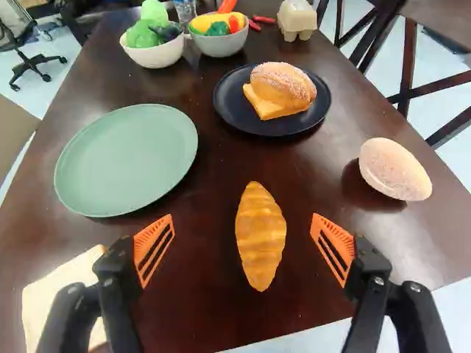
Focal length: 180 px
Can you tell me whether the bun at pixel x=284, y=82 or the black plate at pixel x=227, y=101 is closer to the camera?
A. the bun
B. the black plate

A

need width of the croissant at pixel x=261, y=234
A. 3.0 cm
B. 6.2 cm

B

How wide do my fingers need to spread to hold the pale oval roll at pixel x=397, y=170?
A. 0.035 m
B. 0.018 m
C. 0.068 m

C

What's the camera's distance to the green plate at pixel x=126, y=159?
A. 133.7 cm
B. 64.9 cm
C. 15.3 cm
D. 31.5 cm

D

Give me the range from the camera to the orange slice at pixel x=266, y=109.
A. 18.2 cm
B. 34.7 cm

B

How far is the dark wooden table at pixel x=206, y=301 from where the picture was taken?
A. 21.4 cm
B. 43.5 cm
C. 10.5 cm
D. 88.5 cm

A

